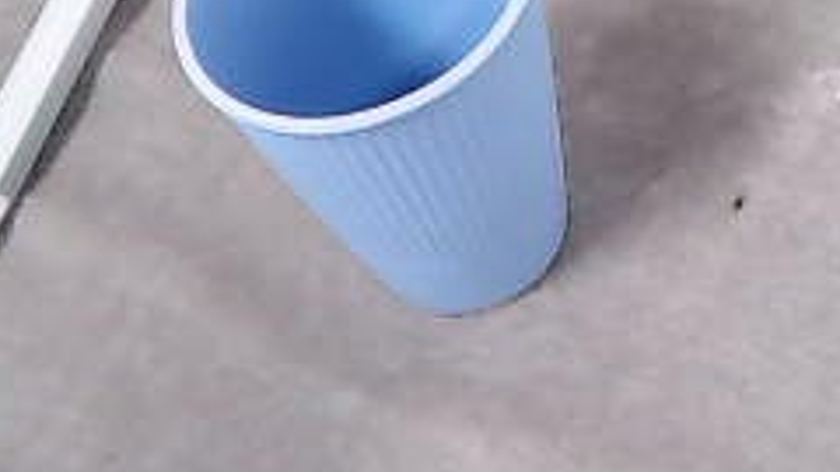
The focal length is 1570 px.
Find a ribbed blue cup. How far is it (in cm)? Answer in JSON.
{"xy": [358, 5], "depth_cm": 39.2}
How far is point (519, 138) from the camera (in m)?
0.354
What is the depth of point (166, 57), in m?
0.487
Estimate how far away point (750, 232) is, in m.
0.408
